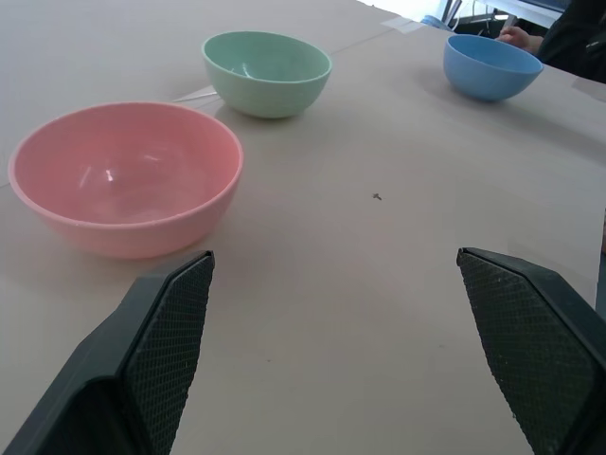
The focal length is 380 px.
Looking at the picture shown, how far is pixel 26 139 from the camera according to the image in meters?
0.219

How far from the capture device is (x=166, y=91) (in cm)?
40.4

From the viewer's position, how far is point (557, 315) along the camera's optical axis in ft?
0.216

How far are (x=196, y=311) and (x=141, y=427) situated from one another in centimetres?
3.0

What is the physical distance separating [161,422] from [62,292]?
0.190 metres

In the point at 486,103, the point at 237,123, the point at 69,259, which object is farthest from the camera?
the point at 486,103

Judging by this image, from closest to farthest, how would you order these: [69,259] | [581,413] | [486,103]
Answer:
[581,413] → [69,259] → [486,103]

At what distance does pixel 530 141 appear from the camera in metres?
0.462

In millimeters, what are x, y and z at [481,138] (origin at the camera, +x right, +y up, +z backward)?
(214, 109, -443)

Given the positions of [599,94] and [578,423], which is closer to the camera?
[578,423]

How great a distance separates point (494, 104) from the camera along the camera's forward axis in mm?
522

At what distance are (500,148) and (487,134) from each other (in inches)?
1.19

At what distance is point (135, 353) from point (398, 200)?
0.295m

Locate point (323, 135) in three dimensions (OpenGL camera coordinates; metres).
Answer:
(0.021, 0.098, -0.386)

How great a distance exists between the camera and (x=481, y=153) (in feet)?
1.374

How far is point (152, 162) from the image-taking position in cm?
28.4

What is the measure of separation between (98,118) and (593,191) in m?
0.484

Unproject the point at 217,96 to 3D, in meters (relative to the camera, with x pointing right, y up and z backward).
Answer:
(-0.094, 0.147, -0.408)

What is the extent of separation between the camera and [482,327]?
9.2 cm

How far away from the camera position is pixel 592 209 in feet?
1.223

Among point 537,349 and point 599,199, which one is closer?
point 537,349

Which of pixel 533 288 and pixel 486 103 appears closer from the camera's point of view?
pixel 533 288

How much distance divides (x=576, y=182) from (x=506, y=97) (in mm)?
162
